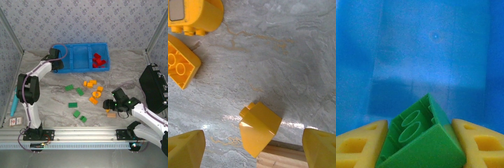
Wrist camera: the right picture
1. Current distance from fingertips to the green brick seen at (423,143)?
1.3 inches
